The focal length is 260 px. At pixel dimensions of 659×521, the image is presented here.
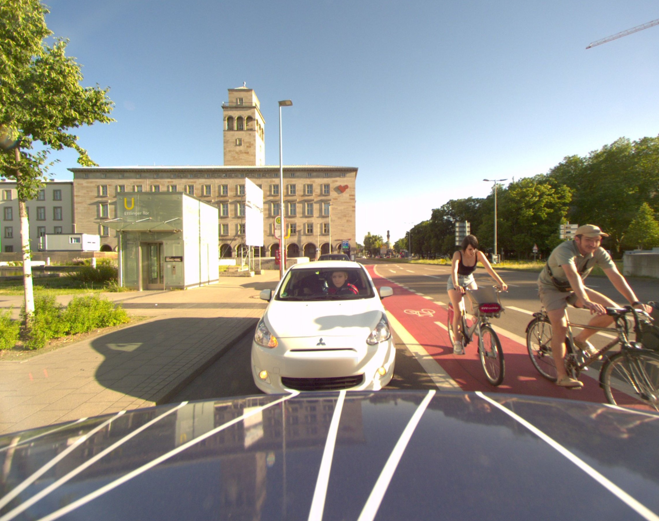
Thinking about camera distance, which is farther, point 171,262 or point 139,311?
point 171,262

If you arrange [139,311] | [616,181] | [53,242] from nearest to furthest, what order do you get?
[139,311], [53,242], [616,181]

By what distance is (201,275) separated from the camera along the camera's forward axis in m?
13.2

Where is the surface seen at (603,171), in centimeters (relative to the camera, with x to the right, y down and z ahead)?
(5815, -1881, 5267)

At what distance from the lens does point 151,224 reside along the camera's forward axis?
460 inches

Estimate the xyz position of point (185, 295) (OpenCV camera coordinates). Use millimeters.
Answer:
(-5903, 1422, 11269)

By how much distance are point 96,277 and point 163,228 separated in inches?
259

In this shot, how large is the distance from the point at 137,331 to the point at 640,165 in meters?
86.1

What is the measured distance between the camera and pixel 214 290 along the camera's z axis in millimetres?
12492

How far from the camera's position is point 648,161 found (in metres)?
48.9

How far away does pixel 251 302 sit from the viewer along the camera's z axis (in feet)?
30.9

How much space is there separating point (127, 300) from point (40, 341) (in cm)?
591

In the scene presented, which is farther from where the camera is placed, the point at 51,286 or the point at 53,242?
the point at 53,242

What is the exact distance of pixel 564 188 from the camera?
49.1 meters

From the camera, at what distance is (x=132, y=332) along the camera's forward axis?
595cm

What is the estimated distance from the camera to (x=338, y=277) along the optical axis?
13.6 ft

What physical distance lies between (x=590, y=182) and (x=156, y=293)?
80.6 meters

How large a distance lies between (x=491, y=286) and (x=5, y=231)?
94.2 metres

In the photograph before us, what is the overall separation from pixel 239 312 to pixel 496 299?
6478 mm

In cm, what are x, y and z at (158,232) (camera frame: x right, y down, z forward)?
(-716, -117, 1155)

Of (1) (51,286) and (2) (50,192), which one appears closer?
(1) (51,286)

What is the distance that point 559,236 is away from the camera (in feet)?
113

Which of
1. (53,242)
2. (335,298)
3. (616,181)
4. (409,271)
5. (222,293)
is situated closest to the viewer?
(335,298)
